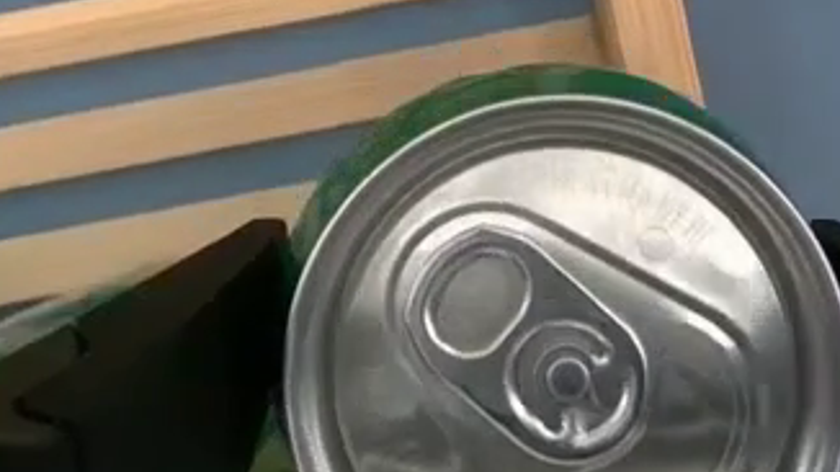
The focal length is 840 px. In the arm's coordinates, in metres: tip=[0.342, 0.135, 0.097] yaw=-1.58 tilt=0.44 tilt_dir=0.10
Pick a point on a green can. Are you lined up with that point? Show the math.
Green can: at (563, 341)
Spot straight below the gripper: (546, 258)
Offset right in the image ≈ 0.001 m
Offset up in the image ≈ -0.008 m
Image right, in the arm's axes = (cos(yaw), sin(yaw)) = (cos(-1.58), sin(-1.58)) = (-0.009, -1.000)
Image up, in the arm's axes = (-sin(yaw), cos(yaw)) = (1.000, -0.009)
Move = offset right · image right + offset up · image up = 0.001 · (-0.009, -1.000) + (-0.008) · (1.000, -0.009) = (-0.008, -0.001) m
Goal = tip + move = (0.342, 0.135) + (-0.008, -0.001) = (0.334, 0.134) m
Distance to move = √((-0.008)² + (-0.001)²) = 0.008 m
Lined up (within 0.02 m)? 0.008 < 0.02, so yes
